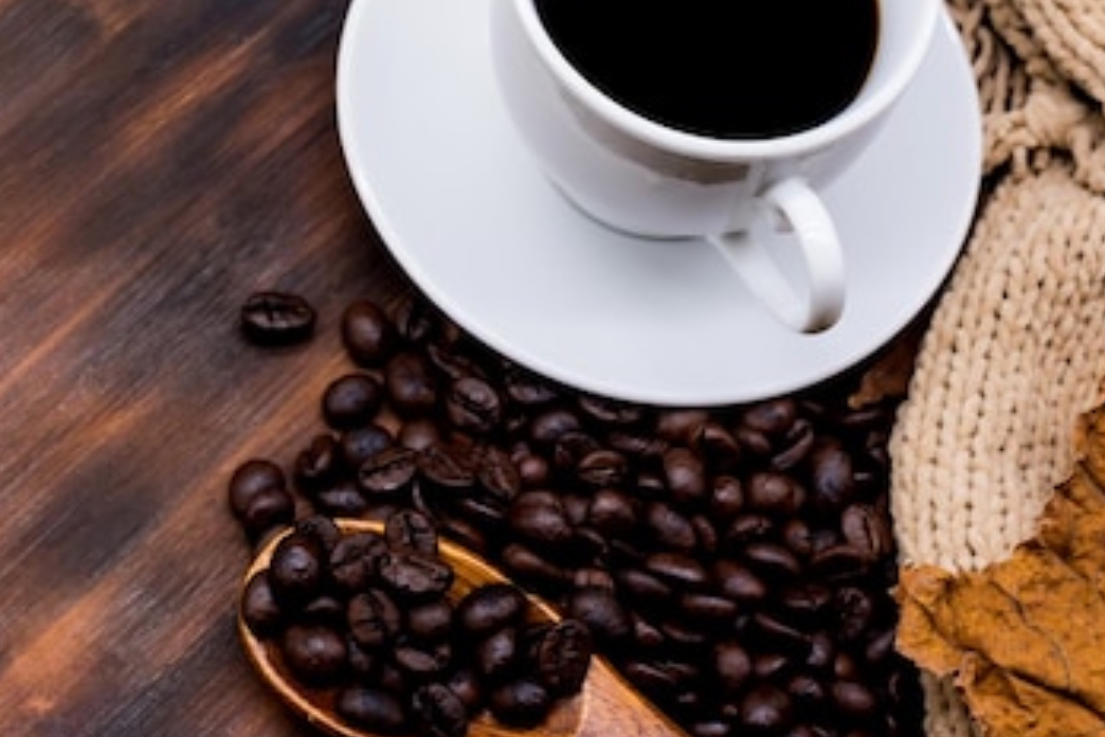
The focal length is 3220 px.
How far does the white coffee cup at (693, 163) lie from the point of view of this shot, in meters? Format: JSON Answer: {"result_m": 0.632}
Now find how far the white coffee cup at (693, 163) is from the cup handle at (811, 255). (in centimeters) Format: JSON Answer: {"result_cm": 2.9}
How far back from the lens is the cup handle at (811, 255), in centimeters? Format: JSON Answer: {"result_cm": 63.2}
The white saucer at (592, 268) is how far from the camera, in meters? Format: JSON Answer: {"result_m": 0.694}
